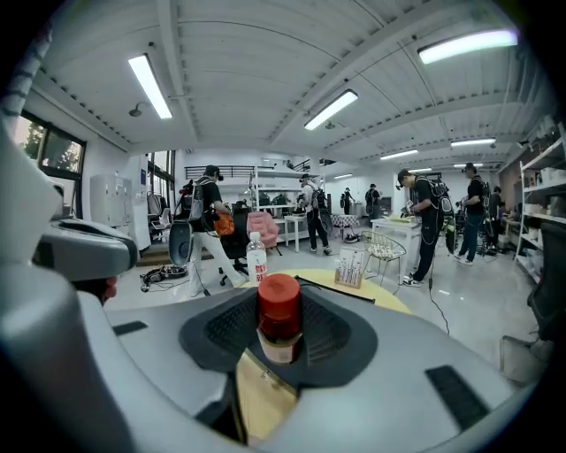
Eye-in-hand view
Compute the depth of the point at (273, 250) in camera coordinates. In m, please. Return JSON. -> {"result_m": 2.90}
How far back from the lens is the point at (353, 289), in m? Return JSON. -> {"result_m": 0.42}
depth check: the point at (386, 283) vs the point at (384, 255), which is farther
Return JSON. -> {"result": "point at (386, 283)"}
Depth-wise, the point at (217, 280) or the point at (181, 293): which comes first? Return JSON. -> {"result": "point at (181, 293)"}
Is distance camera to the point at (280, 144) smaller than 2 m? Return JSON. -> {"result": false}
how far between the point at (181, 293) and the point at (217, 280)
In m, please. Return JSON. -> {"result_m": 0.53}
Could you work out the distance between the point at (353, 289) and the point at (384, 255), in m? Return JSON. -> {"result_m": 1.14}
